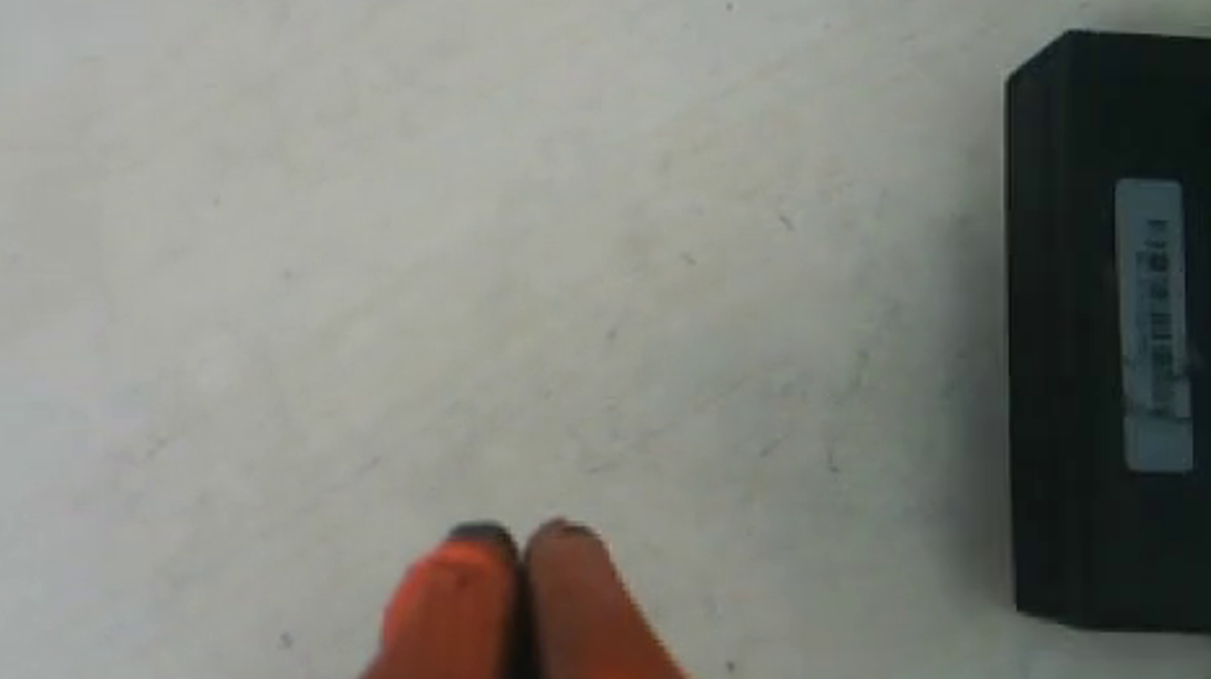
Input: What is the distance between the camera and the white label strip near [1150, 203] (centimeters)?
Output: 17.2 centimeters
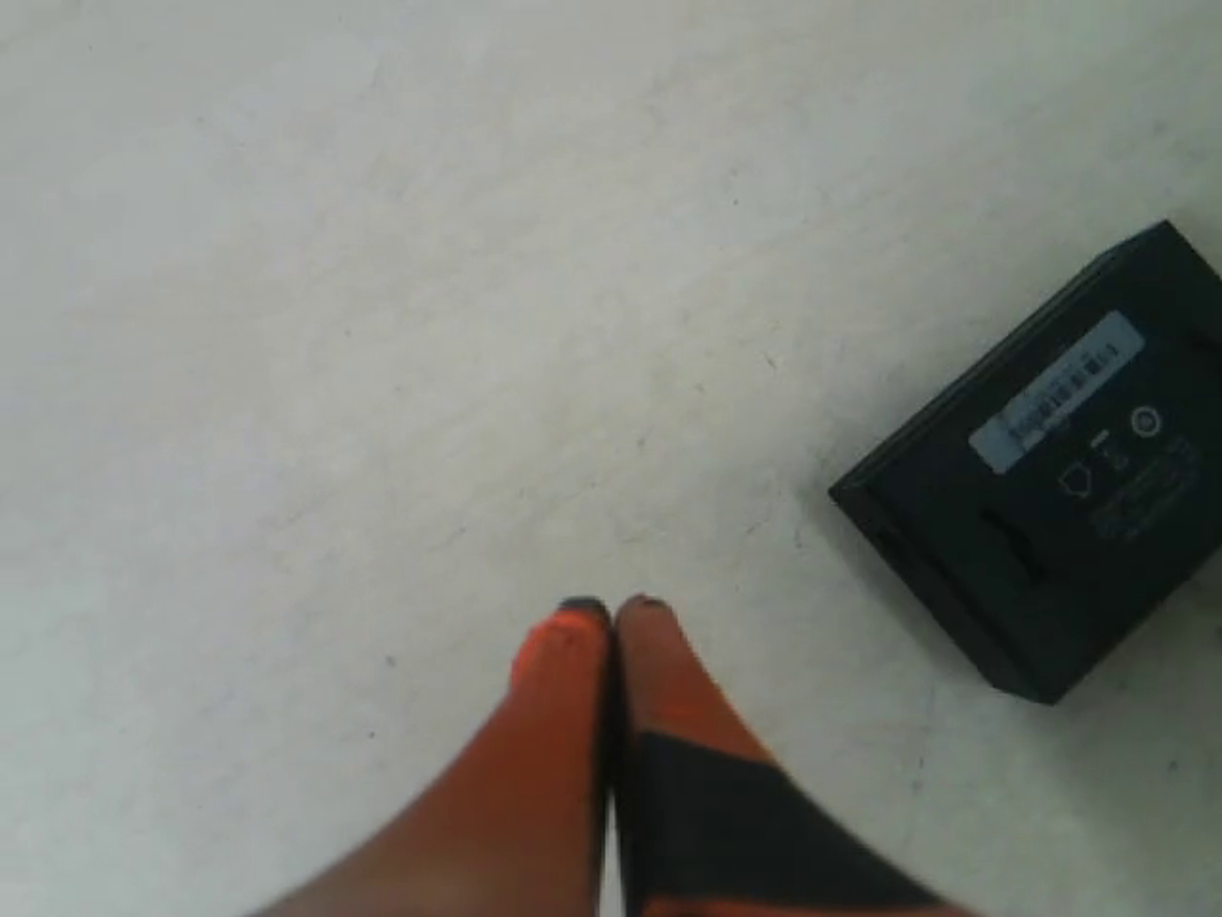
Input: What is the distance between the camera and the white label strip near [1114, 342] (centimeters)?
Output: 17.4 centimeters
